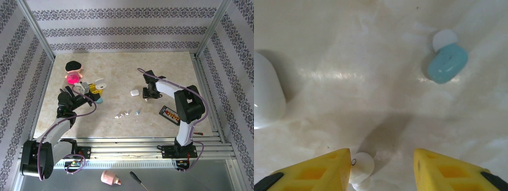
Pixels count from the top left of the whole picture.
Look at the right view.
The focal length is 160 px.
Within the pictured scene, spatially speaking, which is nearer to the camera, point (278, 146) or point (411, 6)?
point (411, 6)

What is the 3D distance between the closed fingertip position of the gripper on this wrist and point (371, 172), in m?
0.019

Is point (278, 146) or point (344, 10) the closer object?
point (344, 10)

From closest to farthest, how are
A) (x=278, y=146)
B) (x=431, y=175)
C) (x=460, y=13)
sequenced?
(x=431, y=175)
(x=460, y=13)
(x=278, y=146)

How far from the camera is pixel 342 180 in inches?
2.99

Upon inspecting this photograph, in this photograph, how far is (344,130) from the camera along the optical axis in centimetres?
10.3

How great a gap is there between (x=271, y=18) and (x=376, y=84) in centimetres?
7.2

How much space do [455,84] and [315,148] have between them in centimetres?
10.0

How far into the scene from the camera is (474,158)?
0.334 ft

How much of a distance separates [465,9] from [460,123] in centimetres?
6.4

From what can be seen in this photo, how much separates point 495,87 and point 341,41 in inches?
3.70

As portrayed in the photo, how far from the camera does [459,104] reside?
3.72 inches

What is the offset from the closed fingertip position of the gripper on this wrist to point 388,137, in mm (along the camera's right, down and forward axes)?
(4, -9, 9)

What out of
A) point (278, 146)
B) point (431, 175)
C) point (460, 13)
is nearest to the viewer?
point (431, 175)

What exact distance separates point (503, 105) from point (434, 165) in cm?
6.1

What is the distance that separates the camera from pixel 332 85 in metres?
0.096

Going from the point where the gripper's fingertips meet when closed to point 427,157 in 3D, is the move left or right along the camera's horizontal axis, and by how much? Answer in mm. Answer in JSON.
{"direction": "right", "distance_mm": 23}

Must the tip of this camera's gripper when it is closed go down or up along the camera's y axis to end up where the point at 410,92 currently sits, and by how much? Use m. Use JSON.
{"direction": "up", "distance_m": 0.038}

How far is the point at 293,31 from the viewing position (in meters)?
0.090

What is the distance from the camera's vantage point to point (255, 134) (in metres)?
0.107

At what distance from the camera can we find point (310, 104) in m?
0.100

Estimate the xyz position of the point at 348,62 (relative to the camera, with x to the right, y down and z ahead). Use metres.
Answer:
(-0.019, -0.020, 0.093)

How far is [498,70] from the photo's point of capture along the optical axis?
8.9cm

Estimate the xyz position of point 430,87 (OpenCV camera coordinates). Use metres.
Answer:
(0.030, -0.006, 0.093)

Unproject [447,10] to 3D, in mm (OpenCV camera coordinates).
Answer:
(36, -47, 83)

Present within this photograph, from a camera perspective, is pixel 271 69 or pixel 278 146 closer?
pixel 271 69

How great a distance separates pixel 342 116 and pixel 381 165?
0.141 ft
